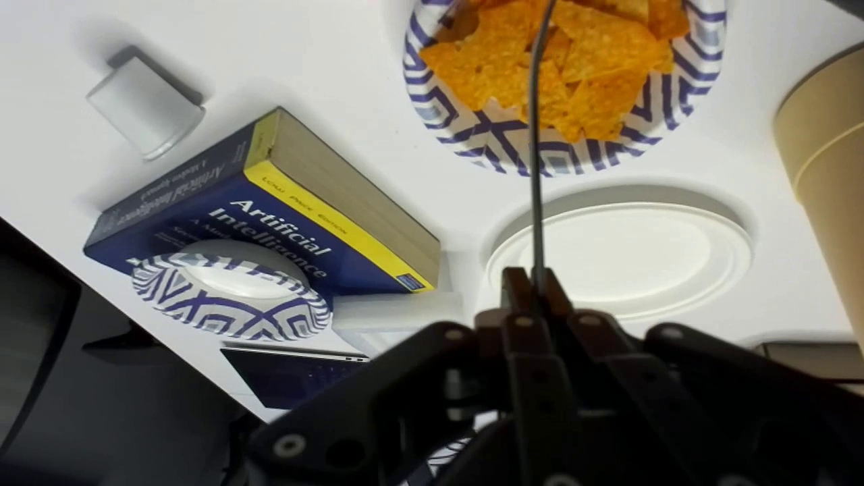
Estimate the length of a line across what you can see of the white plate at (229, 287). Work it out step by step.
True span ≈ 14.2 cm
Edges: (134, 269), (329, 308)
Span in pixels = √((329 - 134)² + (308 - 269)²) = 199 px
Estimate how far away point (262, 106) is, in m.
0.319
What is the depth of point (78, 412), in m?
1.964
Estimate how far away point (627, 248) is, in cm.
42.9
